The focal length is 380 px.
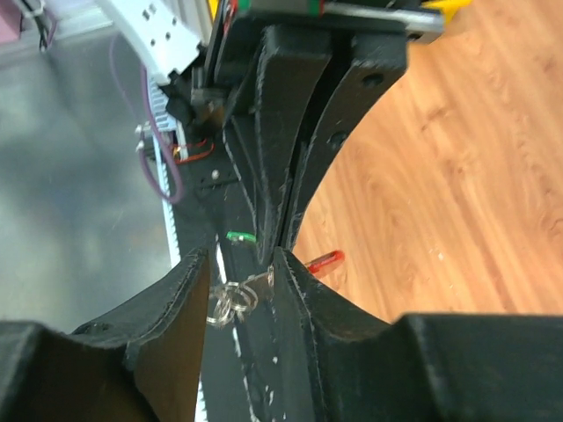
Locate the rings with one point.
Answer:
(233,300)

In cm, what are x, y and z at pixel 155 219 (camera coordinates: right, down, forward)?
(-17.9, 1.2, 51.9)

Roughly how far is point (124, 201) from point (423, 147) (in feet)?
1.421

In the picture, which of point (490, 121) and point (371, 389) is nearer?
point (371, 389)

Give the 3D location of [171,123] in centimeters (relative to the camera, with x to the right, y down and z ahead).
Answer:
(-17.1, -13.5, 56.8)

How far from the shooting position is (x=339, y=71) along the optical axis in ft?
0.430

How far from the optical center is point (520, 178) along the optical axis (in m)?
0.534

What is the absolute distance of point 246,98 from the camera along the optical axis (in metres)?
0.163

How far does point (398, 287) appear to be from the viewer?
1.611ft

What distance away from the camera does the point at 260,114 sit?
0.141m

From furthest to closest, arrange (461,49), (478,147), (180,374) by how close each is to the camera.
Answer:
(461,49), (478,147), (180,374)

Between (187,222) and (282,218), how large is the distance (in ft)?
1.177

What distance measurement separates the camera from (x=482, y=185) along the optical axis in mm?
532

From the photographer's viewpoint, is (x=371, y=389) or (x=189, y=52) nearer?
(x=371, y=389)

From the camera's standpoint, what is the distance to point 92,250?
1.660ft

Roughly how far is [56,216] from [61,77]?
0.831 feet

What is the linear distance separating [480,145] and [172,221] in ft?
1.446

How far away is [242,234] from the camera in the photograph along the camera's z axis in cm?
50.5
